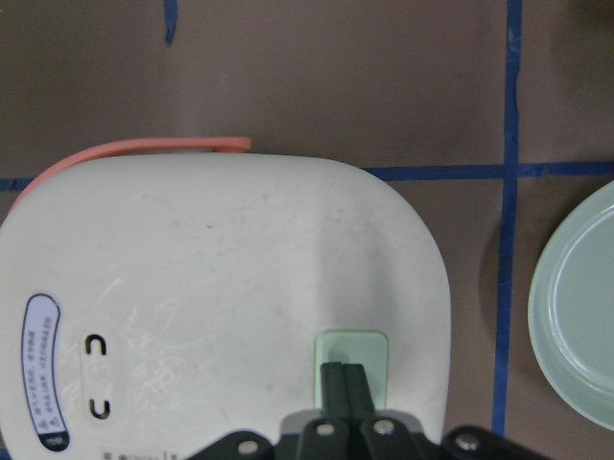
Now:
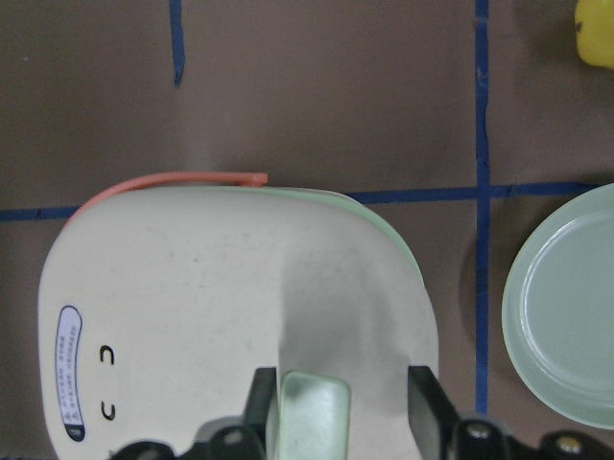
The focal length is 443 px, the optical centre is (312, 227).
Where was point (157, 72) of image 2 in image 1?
[147, 27]
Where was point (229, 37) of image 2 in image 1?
out of view
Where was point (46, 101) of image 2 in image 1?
[23, 58]
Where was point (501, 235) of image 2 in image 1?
[529, 219]
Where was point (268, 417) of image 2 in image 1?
on the gripper
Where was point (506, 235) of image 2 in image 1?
[534, 219]
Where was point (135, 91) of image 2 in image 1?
[122, 49]
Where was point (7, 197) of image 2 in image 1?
out of view
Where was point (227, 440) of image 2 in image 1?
on the gripper
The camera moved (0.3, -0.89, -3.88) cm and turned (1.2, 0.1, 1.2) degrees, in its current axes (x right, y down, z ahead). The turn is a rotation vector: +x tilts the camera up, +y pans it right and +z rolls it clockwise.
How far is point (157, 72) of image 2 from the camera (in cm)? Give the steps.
Same point in image 1: (147, 27)
Lens distortion: small
Corrected for the turn = (147, 27) rotated by (-1.2, -0.1, -1.2) degrees = (144, 41)
Disparity in y = 41 - 72 = -31 px
Pixels from centre = 41 - 227 = -186 px
Depth = (focal length · move down - pixels from centre · move ahead) / disparity = (443 · (-0.89) - (-186) · (-3.88)) / (-31) = (-394.27 - 721.68) / (-31) = -1115.95 / (-31) = 36.0 cm
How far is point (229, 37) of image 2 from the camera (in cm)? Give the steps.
Same point in image 1: out of view, so can't triangulate
Depth ≈ 36.2 cm
